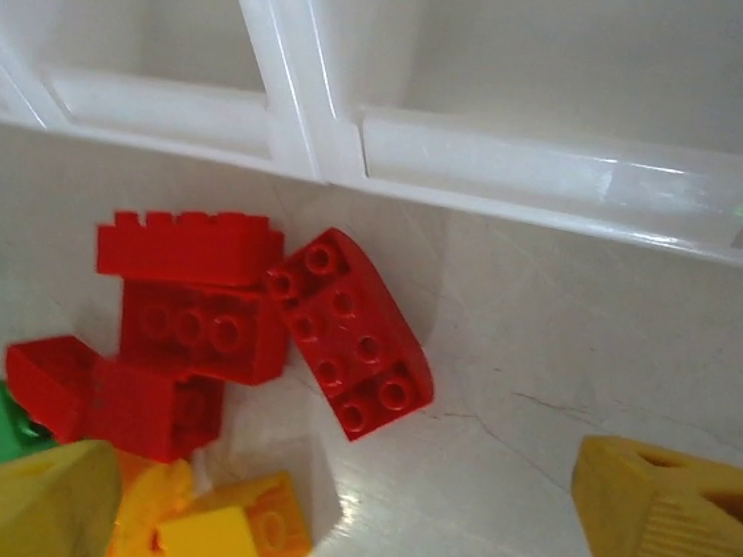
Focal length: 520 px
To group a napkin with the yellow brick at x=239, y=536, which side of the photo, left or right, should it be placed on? left
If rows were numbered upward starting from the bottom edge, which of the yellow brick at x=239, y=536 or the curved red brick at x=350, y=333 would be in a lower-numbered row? the yellow brick
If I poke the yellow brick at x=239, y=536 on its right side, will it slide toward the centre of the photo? no
